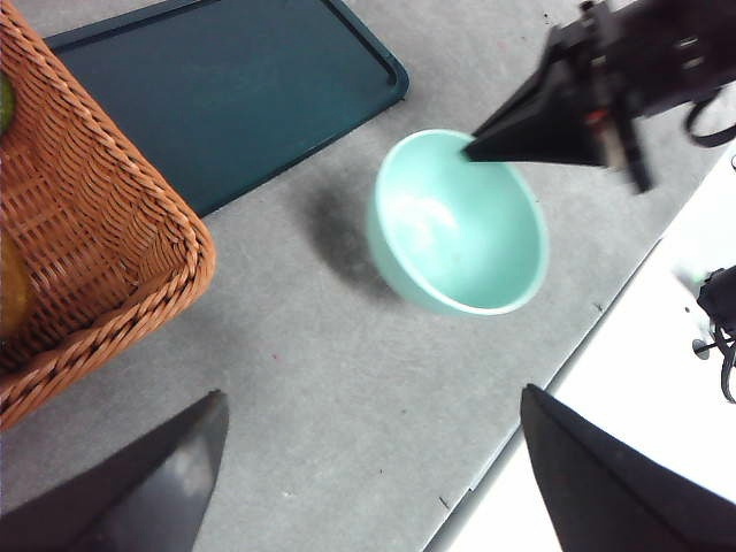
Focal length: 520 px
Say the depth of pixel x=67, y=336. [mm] about 285 mm
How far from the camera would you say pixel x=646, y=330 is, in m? about 0.456 m
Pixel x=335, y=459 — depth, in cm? about 31.8 cm
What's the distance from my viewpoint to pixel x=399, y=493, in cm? about 32.4 cm
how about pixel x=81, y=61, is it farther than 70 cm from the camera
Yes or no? no
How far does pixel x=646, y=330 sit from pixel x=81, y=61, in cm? about 48.9 cm
